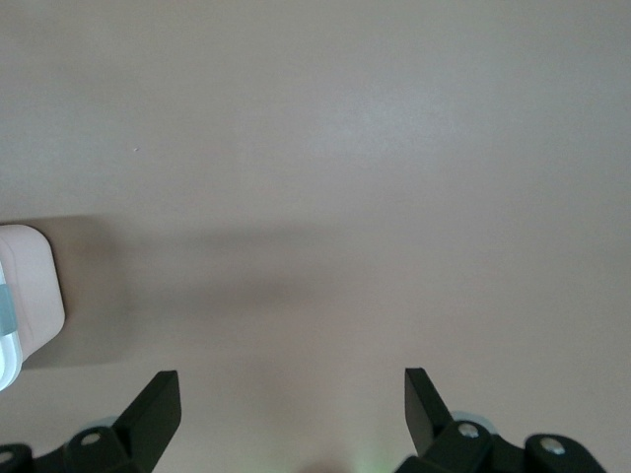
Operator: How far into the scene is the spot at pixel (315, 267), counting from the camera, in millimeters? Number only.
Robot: 611
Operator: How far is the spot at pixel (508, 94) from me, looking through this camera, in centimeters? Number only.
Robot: 55.7
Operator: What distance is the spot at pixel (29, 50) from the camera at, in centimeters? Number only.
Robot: 56.0
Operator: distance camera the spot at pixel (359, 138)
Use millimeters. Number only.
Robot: 573
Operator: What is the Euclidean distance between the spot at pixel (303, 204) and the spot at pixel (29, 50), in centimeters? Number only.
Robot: 46.4
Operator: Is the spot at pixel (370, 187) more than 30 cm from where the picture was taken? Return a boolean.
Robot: true
